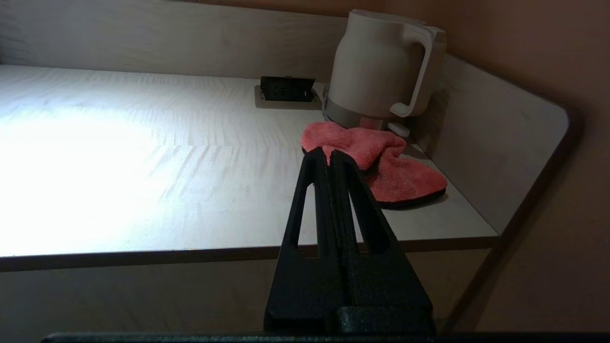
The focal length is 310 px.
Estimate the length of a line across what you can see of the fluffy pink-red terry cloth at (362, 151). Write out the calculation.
Real size ≈ 19.1 cm
Endpoints: (322, 122), (429, 200)
Size in pixels = √((429 - 322)² + (200 - 122)²) = 132 px
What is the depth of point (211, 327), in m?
0.369
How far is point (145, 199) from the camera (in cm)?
34.8
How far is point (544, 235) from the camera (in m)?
0.328
